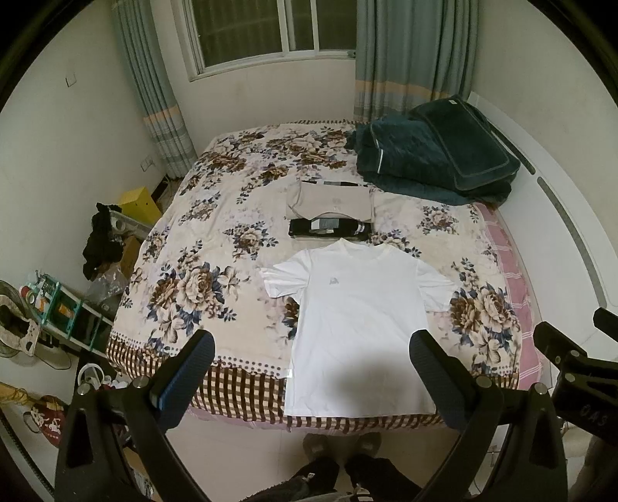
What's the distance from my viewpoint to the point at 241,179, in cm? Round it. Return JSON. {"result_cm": 115}
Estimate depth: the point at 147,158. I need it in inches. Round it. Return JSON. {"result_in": 68}
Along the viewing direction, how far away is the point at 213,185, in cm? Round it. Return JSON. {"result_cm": 116}
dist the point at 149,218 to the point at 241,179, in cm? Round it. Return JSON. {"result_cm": 101}
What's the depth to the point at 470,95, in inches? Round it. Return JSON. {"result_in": 46}
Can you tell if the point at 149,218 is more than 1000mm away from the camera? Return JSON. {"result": true}
